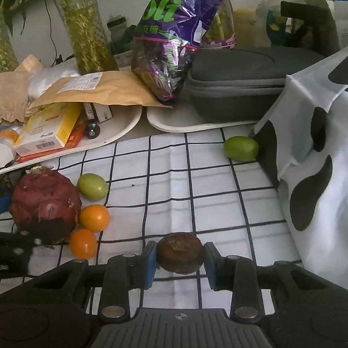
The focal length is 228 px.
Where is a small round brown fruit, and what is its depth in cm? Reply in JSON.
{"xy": [181, 256], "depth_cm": 13.1}
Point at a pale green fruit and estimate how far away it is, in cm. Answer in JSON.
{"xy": [92, 186], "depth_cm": 23.0}
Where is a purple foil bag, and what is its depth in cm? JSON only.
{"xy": [175, 39], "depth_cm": 25.8}
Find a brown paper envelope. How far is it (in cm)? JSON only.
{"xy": [99, 90], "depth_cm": 27.2}
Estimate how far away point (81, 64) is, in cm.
35.0
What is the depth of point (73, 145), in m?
0.32
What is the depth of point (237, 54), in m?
0.26
